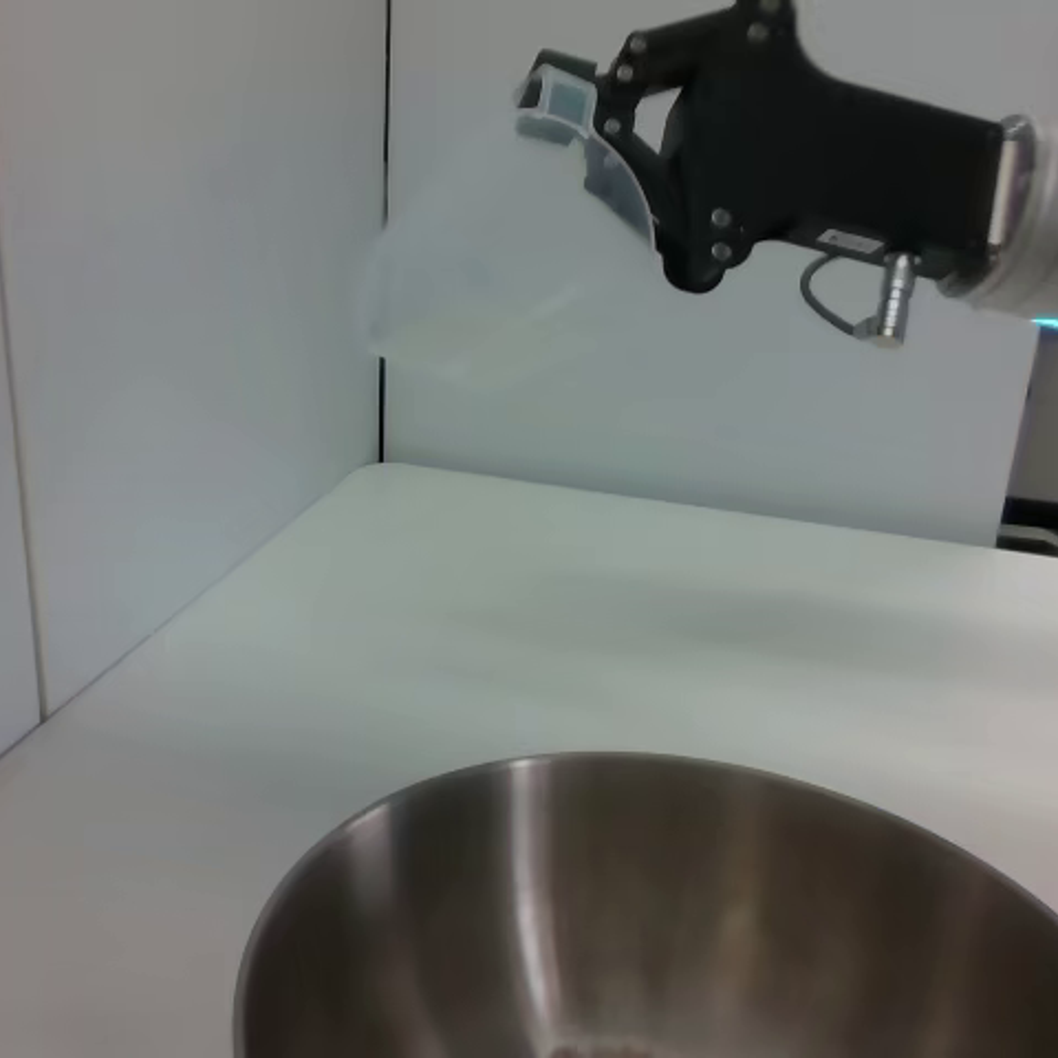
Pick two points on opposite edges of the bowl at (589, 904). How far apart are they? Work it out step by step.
Real span: about 20.4 cm
Edges: (270, 905), (1041, 905)
Span in pixels = 1041 - 270 = 771 px
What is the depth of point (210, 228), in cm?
67.0
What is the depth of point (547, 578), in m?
0.756
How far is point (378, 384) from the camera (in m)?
0.921
